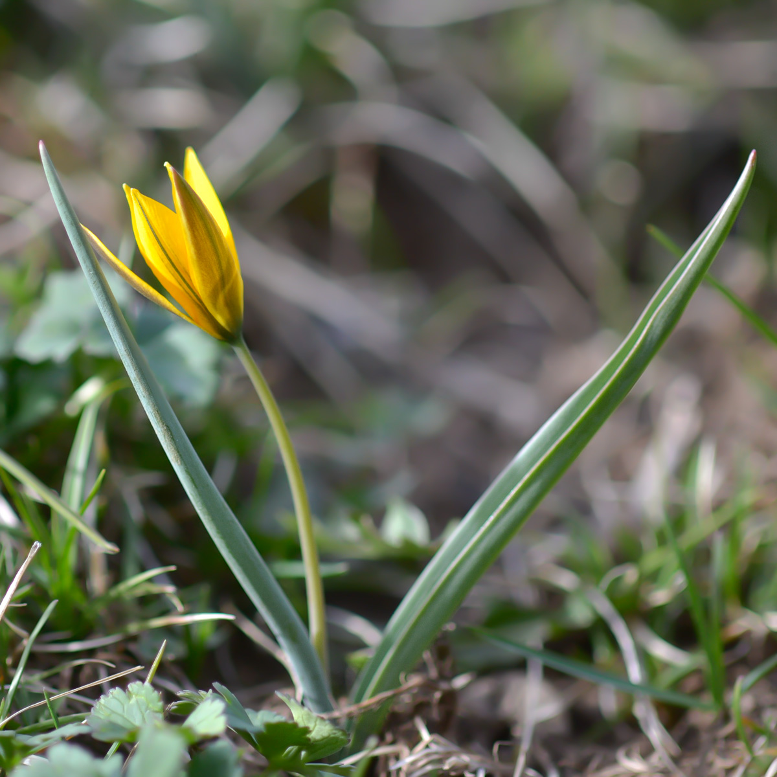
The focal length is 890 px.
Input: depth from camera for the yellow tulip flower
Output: 0.136m, roughly.
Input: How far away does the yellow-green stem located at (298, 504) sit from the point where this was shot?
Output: It's roughly 0.149m from the lens.
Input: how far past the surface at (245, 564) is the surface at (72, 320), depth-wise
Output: Just about 0.051m.
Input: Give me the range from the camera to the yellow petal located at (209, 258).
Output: It's about 0.134m away.
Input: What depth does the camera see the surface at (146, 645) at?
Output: The camera is 0.170m from the surface at (146, 645).
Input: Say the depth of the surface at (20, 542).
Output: Looks like 0.175m.
